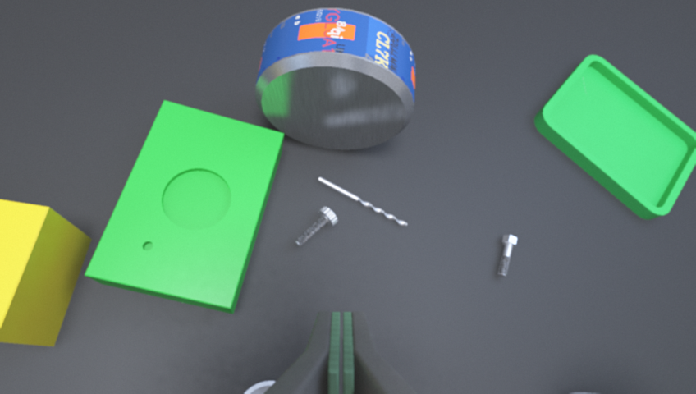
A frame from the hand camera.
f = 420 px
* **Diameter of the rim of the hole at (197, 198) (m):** 0.034 metres
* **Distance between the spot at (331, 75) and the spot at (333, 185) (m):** 0.077 metres
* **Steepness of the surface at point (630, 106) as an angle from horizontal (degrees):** 0 deg
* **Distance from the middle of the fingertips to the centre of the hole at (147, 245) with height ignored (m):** 0.091 metres
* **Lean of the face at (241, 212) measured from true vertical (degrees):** 90 deg
